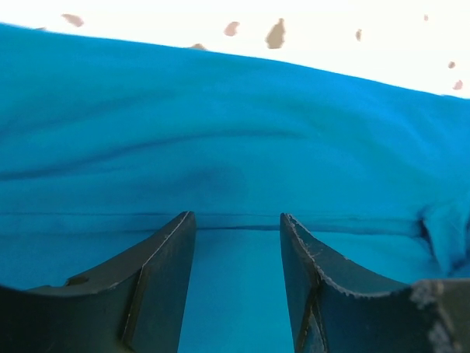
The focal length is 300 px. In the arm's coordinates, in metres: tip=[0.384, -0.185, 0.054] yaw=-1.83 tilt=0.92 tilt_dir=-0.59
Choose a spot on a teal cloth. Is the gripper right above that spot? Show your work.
Teal cloth: pixel (125, 135)
Going straight down, the gripper lands at: (213, 209)
Offset right in the picture: about -0.050 m
Offset up in the picture: about 0.041 m
Picture right, in the arm's axes = (cos(yaw), sin(yaw)) = (cos(-1.83), sin(-1.83)) = (-0.256, -0.967)
Picture up, in the arm's axes = (-sin(yaw), cos(yaw)) = (0.967, -0.256)
Move = offset right * picture right + offset up * picture up = -0.050 * (-0.256, -0.967) + 0.041 * (0.967, -0.256) = (0.052, 0.038) m
Target = tip + move = (0.384, -0.185) + (0.052, 0.038) = (0.436, -0.147) m
Length of the move = sqrt(0.052^2 + 0.038^2) = 0.064 m
Lined up (within 0.02 m)? 0.064 >= 0.02, so no
